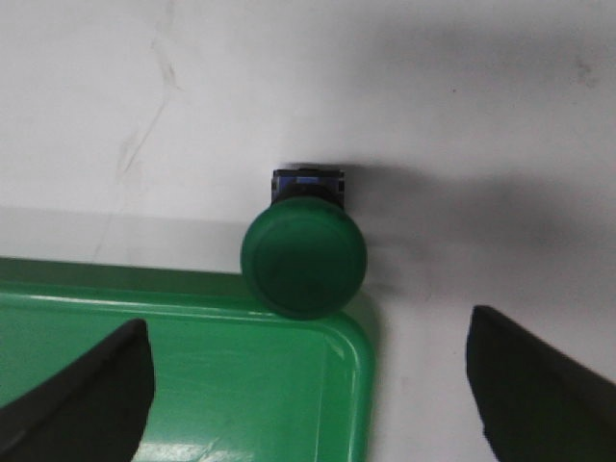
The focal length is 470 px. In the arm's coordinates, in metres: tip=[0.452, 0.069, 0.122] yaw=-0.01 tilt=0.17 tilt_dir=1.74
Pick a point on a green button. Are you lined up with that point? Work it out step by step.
Green button: pixel (302, 247)
Spot straight below the gripper: (318, 303)
Gap right in the image: about -0.004 m
Gap up in the image: about 0.018 m
Image right, in the arm's axes = (cos(yaw), sin(yaw)) = (cos(-0.01), sin(-0.01)) = (1.000, -0.010)
Image up, in the arm's axes = (-sin(yaw), cos(yaw)) = (0.010, 1.000)
Move = gap right * image right + gap up * image up = -0.004 * (1.000, -0.010) + 0.018 * (0.010, 1.000) = (-0.004, 0.018) m
Target = tip + move = (0.452, 0.069) + (-0.004, 0.018) = (0.448, 0.087) m
Distance to move = sqrt((-0.004)^2 + 0.018^2) = 0.018 m
Lined up (within 0.02 m)? 0.018 < 0.02, so yes
